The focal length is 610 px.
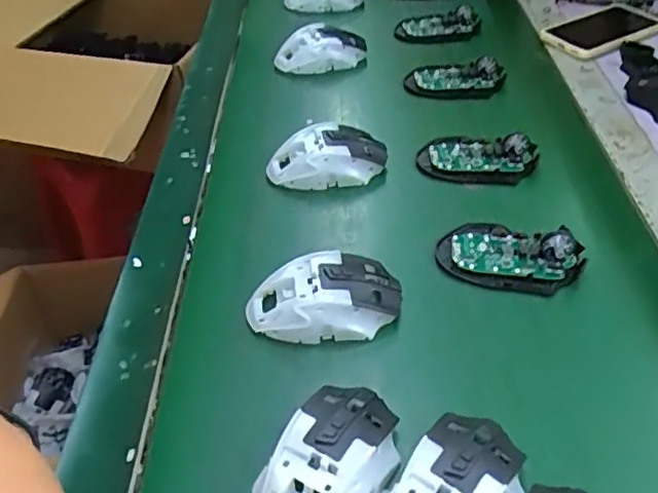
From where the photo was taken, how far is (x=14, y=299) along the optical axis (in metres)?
1.05

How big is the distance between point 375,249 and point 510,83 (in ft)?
1.08

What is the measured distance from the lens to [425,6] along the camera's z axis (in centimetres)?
91.5

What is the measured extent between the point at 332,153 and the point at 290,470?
0.32 m

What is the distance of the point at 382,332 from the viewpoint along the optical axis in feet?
1.50

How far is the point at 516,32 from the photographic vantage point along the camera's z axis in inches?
32.53

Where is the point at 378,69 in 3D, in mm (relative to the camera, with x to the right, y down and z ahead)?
(62, -222, 767)

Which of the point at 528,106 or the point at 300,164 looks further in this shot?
the point at 528,106

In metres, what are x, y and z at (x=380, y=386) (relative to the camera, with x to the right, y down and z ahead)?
(0.036, 0.098, 0.429)

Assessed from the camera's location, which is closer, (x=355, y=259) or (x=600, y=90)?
(x=355, y=259)

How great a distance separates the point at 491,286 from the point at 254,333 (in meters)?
0.19

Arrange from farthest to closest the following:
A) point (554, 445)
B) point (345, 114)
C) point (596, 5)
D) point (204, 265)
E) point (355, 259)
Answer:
point (596, 5) > point (345, 114) > point (204, 265) > point (355, 259) > point (554, 445)

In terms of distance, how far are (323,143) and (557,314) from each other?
0.26 m

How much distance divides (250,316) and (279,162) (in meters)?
0.18

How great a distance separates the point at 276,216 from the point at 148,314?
0.15 metres

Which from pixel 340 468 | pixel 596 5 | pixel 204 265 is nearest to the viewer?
pixel 340 468

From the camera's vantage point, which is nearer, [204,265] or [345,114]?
[204,265]

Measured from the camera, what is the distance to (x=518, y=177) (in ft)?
1.94

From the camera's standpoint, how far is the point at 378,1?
917 millimetres

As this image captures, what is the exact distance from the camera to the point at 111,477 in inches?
14.95

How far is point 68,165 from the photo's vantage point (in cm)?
121.4

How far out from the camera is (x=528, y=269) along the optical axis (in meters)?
0.49

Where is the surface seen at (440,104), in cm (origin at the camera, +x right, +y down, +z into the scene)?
(12.9, -16.4, 70.8)
